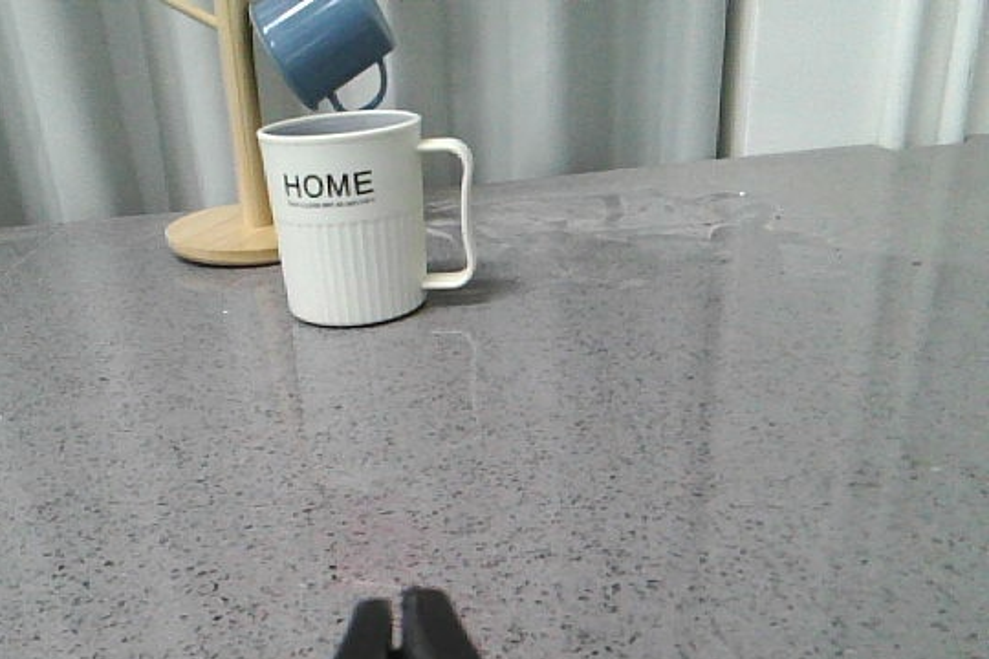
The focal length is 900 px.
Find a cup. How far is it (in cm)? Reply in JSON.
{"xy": [343, 174], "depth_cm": 43.0}
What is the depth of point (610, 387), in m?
0.376
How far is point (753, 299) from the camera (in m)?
0.455
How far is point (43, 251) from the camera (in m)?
0.674
